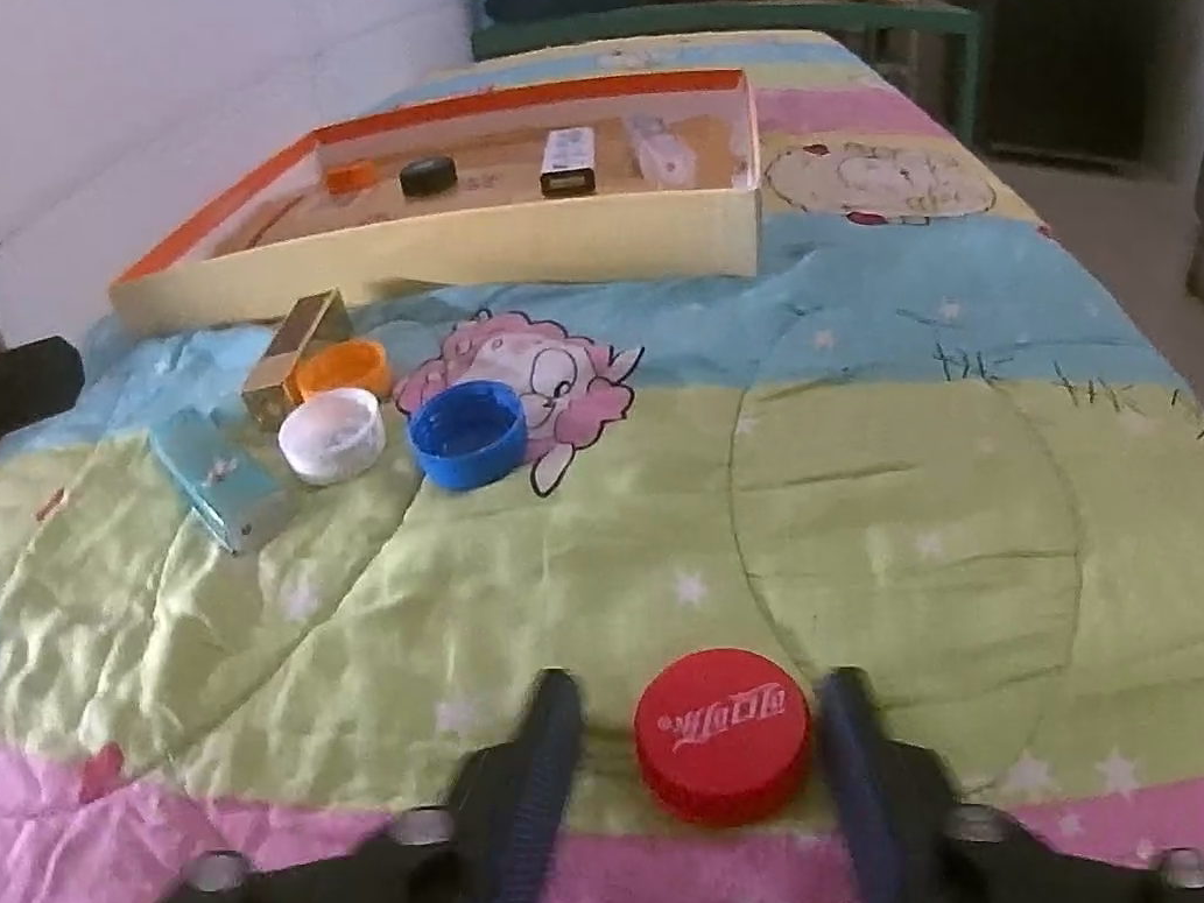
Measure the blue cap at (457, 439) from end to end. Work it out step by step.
Actual size ≈ 3.0 cm
Endpoints: (417, 457), (522, 412)
Size in pixels = √((522 − 417)² + (457 − 412)²) = 114 px
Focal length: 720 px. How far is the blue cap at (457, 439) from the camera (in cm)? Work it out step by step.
Depth = focal length × actual size / size in pixels = 720 × 3.0 / 114 = 18.9 cm
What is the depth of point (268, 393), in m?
0.191
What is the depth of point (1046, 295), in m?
0.233
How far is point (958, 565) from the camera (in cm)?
14.8
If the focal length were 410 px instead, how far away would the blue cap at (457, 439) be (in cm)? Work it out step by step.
Depth = focal length × actual size / size in pixels = 410 × 3.0 / 114 = 10.8 cm
